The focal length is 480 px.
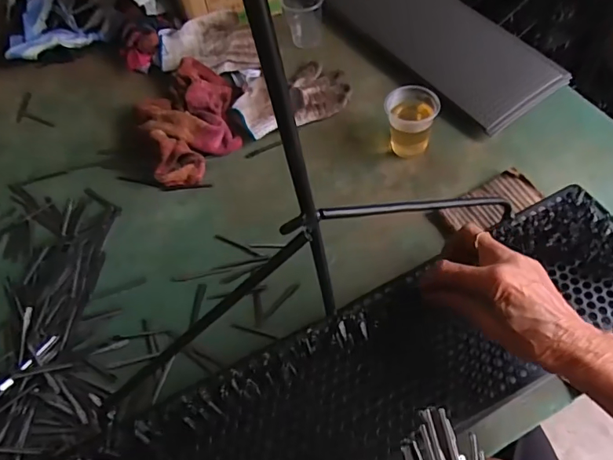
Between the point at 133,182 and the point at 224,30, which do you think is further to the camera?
the point at 224,30

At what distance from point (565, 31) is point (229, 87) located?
100.1cm

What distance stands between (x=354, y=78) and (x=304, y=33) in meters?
0.143

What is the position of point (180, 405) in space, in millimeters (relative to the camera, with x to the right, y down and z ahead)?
(-104, 147, 414)

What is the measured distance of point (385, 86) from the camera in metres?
0.706

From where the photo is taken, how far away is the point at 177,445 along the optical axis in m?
0.405

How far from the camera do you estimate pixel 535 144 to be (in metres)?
0.628

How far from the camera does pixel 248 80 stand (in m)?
0.736

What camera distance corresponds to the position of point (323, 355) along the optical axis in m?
0.431

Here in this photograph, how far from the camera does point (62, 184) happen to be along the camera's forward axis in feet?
2.200

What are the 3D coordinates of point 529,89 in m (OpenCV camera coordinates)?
(0.313, -0.198, 0.658)

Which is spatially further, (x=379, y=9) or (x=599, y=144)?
(x=379, y=9)

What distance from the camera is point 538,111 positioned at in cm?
64.4

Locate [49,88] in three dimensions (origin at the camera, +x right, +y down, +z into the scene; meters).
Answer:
(-0.398, -0.221, 0.787)

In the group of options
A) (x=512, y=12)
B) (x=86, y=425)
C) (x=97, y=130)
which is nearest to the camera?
(x=86, y=425)

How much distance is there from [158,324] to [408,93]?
405mm

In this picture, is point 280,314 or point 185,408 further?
point 280,314

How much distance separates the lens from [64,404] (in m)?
0.497

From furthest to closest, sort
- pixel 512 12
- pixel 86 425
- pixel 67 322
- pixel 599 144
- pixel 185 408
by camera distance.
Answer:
pixel 512 12
pixel 599 144
pixel 67 322
pixel 86 425
pixel 185 408

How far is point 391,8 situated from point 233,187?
1.417 ft

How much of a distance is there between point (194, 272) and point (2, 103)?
0.451 metres

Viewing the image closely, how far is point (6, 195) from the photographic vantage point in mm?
668

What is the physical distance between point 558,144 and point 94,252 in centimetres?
60.8
